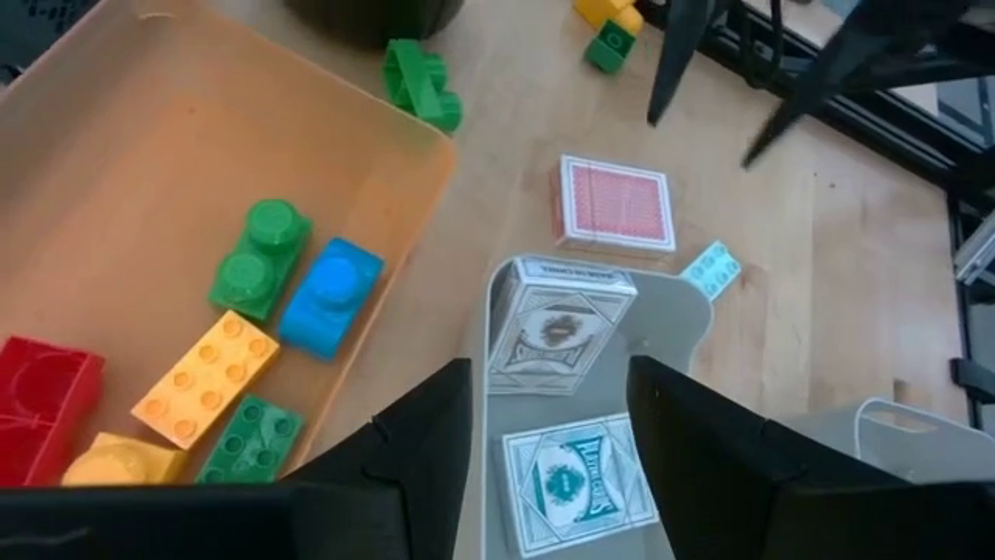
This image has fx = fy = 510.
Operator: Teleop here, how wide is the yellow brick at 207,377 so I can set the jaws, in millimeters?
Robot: Best guess: 33 millimeters.
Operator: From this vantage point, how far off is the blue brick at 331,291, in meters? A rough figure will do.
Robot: Roughly 0.25 meters from the viewpoint.
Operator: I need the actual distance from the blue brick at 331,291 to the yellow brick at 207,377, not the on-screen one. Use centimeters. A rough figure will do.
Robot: I'd say 8 centimeters.
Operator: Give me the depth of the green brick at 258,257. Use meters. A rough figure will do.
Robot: I'd estimate 0.26 meters.
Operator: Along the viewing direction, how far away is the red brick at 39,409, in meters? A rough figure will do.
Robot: 0.21 meters or so.
